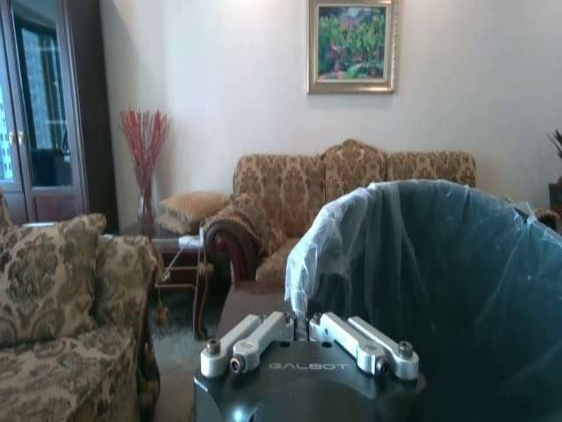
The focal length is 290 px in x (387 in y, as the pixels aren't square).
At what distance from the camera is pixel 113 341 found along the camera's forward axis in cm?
111.2

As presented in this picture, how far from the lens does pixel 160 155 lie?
2.71 metres

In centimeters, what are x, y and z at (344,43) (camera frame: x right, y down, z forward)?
(54.4, -116.4, 266.0)

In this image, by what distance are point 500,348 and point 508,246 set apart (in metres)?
0.07

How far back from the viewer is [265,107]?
2.71 metres

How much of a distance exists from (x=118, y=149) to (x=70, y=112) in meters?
0.50

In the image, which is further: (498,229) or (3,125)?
(3,125)

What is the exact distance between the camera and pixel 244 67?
266.5 centimetres

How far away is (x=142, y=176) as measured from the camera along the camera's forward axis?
2.50 m

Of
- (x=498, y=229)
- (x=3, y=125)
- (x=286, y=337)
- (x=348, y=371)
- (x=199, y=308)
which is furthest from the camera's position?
(x=3, y=125)

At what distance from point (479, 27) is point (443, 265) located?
10.676 ft

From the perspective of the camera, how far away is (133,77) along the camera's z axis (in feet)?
8.67

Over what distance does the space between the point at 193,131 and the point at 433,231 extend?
270.3 centimetres

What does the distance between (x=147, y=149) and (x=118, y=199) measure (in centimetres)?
53.5

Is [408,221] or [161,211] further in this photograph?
[161,211]

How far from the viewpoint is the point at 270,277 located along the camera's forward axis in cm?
180.5

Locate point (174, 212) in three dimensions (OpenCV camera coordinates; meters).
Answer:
(-0.882, 0.010, 2.247)

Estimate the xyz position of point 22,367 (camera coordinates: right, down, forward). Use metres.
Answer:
(-0.889, 0.399, 0.953)

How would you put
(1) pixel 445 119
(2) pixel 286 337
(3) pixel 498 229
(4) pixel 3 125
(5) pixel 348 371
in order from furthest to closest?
(1) pixel 445 119, (4) pixel 3 125, (3) pixel 498 229, (2) pixel 286 337, (5) pixel 348 371

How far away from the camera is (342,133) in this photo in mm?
2754

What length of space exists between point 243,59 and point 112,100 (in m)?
1.26

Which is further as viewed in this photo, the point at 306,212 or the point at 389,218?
the point at 306,212

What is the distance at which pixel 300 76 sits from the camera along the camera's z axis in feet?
8.82
